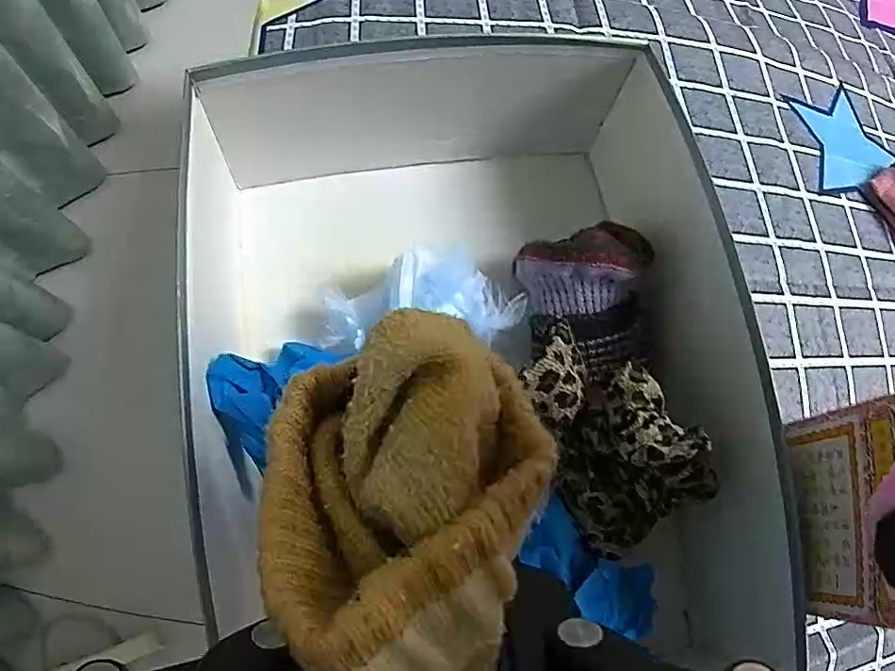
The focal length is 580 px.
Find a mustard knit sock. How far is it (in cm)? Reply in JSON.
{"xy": [400, 481], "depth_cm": 7.3}
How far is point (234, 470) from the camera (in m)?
0.22
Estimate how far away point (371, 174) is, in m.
0.30
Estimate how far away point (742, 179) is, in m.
0.32
